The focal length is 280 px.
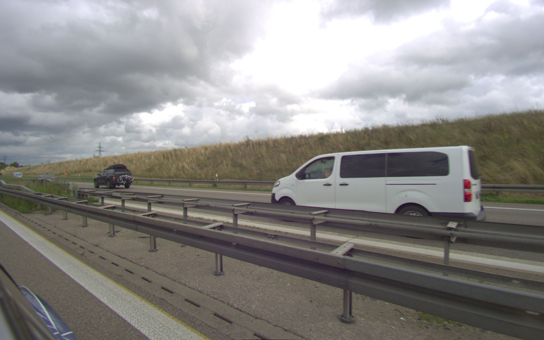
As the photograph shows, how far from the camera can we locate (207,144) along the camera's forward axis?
46505 mm

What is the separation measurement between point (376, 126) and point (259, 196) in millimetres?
18365

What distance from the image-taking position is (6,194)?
1504 centimetres

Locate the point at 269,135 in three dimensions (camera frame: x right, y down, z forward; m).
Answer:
(0.30, -4.36, 38.36)

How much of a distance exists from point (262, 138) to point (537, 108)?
28304 mm

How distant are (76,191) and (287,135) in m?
26.2

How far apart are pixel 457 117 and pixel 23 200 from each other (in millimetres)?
30922

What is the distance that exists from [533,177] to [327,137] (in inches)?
1098

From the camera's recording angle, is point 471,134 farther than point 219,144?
No

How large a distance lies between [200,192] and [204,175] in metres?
15.9

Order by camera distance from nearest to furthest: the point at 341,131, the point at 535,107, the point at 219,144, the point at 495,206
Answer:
the point at 495,206 → the point at 535,107 → the point at 341,131 → the point at 219,144

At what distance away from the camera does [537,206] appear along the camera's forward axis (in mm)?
4599

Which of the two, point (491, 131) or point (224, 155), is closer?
point (491, 131)

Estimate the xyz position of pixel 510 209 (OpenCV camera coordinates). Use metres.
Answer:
(4.11, 0.66, 4.79)

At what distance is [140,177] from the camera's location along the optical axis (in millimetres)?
24055

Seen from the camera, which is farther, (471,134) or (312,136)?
(312,136)

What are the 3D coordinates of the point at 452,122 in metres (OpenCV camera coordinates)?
(16.49, -4.05, 25.24)

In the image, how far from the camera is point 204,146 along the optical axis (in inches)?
1897

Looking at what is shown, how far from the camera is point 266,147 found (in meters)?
37.2

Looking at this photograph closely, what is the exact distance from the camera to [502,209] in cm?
485

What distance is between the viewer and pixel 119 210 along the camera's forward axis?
37.0 ft

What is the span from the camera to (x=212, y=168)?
38.6 m

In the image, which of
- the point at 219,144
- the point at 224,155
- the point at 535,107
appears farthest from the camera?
the point at 219,144
